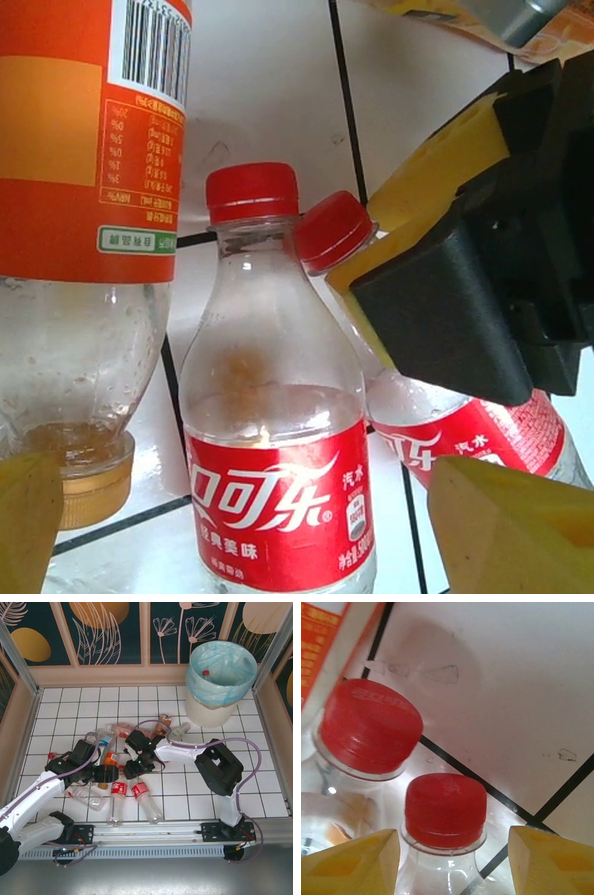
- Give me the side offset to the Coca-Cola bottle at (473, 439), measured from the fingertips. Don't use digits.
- eight centimetres right
